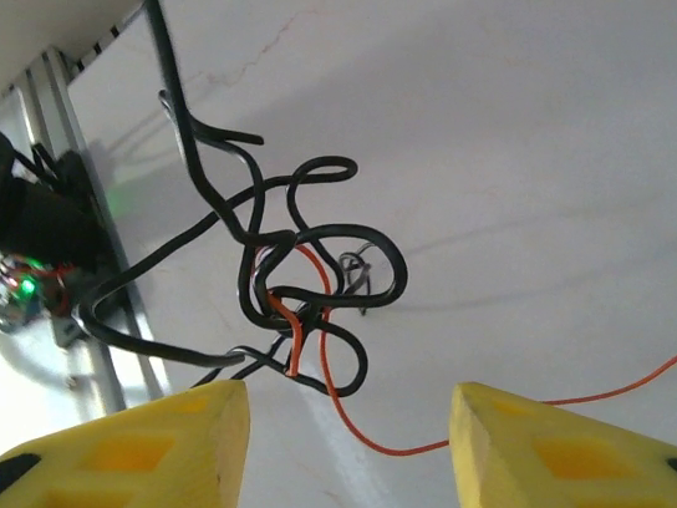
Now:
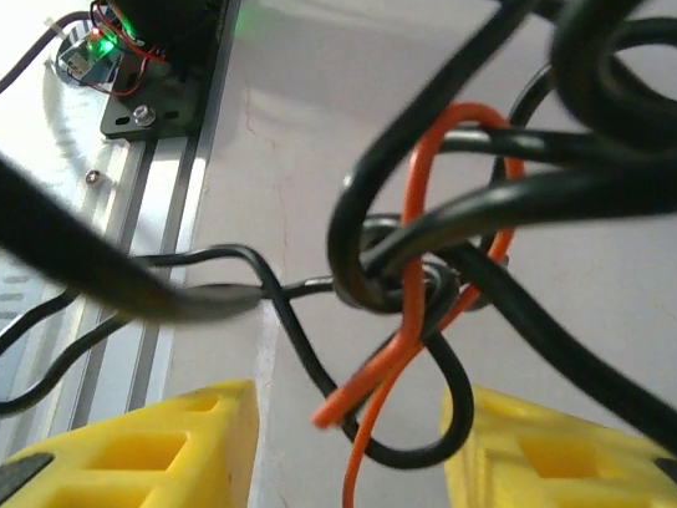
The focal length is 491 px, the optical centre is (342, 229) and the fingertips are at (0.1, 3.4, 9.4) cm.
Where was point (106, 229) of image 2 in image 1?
[103, 410]
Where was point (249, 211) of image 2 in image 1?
[192, 325]
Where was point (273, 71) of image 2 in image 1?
[153, 221]
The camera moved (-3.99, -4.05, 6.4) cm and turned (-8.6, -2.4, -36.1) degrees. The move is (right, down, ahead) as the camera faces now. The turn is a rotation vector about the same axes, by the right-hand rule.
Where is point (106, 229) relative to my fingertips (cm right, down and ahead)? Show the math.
Same point in image 1: (103, 410)
Lens distortion: small
Without the rotation = (103, 410) rotated by (8.6, 2.4, 36.1) degrees = (95, 172)
Shift in y = 172 - 229 = -57 px
Pixels from centre = 172 - 229 = -57 px
Depth = (focal length · move down - pixels from centre · move ahead) / shift = (491 · (-4.05) - (-57) · 6.4) / (-57) = (-1988.55 - (-364.8)) / (-57) = -1623.75 / (-57) = 28.5 cm
Right of the camera ≈ -13.8 cm
Down from the camera ≈ 0.0 cm
From the fingertips = (right, down, depth) - fingertips = (-13.8, 0.0, 28.5) - (0.1, 3.4, 9.4) = (-13.9, -3.4, 19.1) cm
Is that point where the fingertips would close? no
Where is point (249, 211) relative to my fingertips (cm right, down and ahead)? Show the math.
Same point in image 1: (192, 325)
Lens distortion: small
Without the rotation = (192, 325) rotated by (8.6, 2.4, 36.1) degrees = (209, 156)
Shift in y = 156 - 211 = -55 px
Pixels from centre = 156 - 229 = -73 px
Depth = (focal length · move down - pixels from centre · move ahead) / shift = (491 · (-4.05) - (-73) · 6.4) / (-55) = (-1988.55 - (-467.2)) / (-55) = -1521.35 / (-55) = 27.7 cm
Right of the camera = (x - centre x) · depth / focal length = (249 - 342) · 27.7 / 491 = -5.2 cm
Down from the camera = (y - centre y) · depth / focal length = (211 - 229) · 27.7 / 491 = -1.0 cm
From the fingertips = (right, down, depth) - fingertips = (-5.2, -1.0, 27.7) - (0.1, 3.4, 9.4) = (-5.3, -4.4, 18.3) cm
Is that point where the fingertips would close? no
